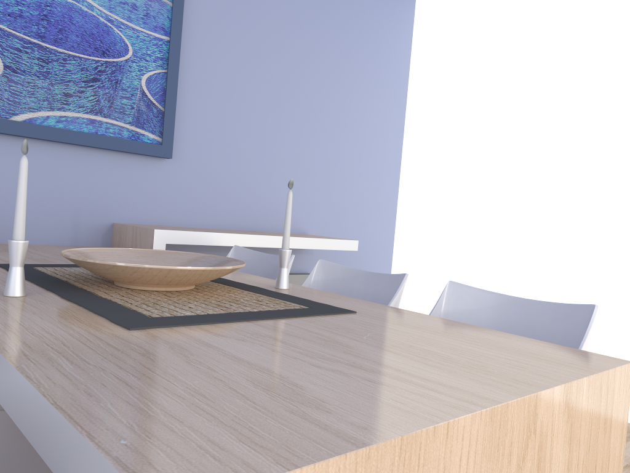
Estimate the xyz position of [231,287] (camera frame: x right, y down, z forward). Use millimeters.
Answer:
(-248, 153, 1620)

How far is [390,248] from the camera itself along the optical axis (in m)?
4.16

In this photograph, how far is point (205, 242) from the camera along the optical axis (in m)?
2.56

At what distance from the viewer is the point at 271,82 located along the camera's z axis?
3.30m

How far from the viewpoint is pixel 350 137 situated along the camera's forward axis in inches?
149

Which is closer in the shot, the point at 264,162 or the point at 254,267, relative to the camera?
the point at 254,267

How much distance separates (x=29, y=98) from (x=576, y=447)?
7.92ft

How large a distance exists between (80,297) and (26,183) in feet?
0.91

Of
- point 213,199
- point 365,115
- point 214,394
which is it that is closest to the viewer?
point 214,394

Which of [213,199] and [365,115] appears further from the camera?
[365,115]

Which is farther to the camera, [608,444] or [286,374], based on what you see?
[608,444]

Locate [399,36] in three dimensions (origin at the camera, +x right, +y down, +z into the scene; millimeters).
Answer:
(626, -1479, 4041)

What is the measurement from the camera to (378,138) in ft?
13.0

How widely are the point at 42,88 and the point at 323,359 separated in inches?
83.3

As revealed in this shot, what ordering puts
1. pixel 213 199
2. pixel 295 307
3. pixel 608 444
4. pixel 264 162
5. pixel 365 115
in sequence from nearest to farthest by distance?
pixel 608 444 < pixel 295 307 < pixel 213 199 < pixel 264 162 < pixel 365 115

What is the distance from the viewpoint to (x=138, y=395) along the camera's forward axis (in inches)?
25.5

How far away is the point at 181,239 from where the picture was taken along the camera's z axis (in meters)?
2.47

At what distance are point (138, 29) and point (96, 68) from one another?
0.97ft

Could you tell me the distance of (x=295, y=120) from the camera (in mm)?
3448

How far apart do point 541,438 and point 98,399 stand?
63 centimetres

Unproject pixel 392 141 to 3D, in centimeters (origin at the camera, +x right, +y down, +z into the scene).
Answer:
(58, -71, 408)

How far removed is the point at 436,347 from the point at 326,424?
0.50m

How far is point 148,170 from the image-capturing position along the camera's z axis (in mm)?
2827
